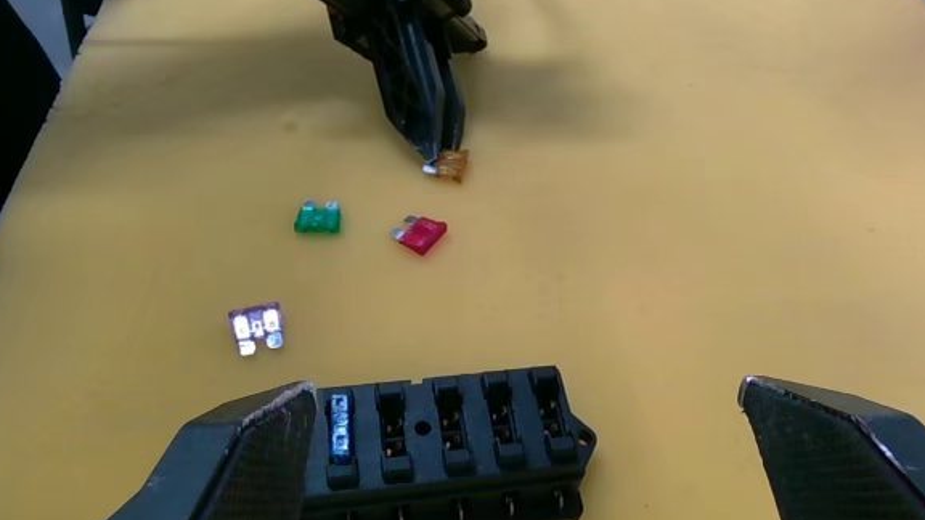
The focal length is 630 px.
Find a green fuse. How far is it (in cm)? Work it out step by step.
Location: (315, 219)
Endpoints: (297, 217), (341, 217)
Size in pixels = 341 − 297 = 44 px
Real size ≈ 1.8 cm
Depth = focal length × real size / size in pixels = 630 × 1.8 / 44 = 25.8 cm
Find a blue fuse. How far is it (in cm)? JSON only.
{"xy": [339, 411], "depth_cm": 17.9}
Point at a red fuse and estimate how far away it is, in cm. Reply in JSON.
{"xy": [421, 231], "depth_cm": 26.3}
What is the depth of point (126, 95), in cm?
30.6
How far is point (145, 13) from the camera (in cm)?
34.9
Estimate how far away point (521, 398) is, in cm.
19.0
